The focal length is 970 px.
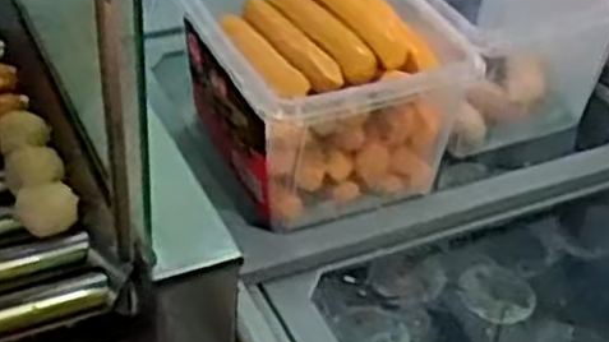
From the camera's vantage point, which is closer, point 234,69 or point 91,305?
point 91,305

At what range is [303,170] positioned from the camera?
2.162 ft

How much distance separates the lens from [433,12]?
708 millimetres

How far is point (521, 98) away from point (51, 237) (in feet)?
1.240

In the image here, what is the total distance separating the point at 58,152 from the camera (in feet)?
2.027

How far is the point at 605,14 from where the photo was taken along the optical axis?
71.0cm

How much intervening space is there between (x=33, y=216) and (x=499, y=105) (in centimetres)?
37.3

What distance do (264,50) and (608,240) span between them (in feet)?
1.380

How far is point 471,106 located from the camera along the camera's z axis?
2.475 ft

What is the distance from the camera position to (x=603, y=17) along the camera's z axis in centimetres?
71.1

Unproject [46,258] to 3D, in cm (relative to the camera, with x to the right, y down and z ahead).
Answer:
(-14.8, 5.0, 56.0)

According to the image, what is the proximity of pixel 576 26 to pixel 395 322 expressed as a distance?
0.480m

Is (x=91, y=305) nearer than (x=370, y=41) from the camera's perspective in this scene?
Yes

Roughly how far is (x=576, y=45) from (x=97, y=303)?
399 millimetres

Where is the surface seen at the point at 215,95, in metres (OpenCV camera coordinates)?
(-0.062, -0.053, 0.684)

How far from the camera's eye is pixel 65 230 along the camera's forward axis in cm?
57.5

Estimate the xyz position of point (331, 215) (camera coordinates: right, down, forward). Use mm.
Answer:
(19, 31, 683)

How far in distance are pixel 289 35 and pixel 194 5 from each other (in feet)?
0.234

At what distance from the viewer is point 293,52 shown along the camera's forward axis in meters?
0.678

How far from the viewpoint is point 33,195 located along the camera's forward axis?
0.566m
